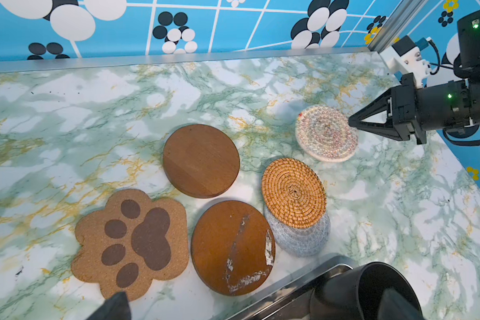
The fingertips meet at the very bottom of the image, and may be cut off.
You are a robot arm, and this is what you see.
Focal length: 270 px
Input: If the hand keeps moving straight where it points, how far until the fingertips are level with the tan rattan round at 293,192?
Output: 11.1 inches
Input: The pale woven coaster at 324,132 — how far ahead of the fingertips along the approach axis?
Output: 13.4 inches
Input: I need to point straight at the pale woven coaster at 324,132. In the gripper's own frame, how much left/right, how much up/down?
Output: right: 4.7 inches / down: 3.4 inches
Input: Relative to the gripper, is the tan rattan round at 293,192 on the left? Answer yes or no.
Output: no
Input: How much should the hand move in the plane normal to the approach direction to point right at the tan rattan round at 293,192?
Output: right: 2.6 inches / down: 6.0 inches
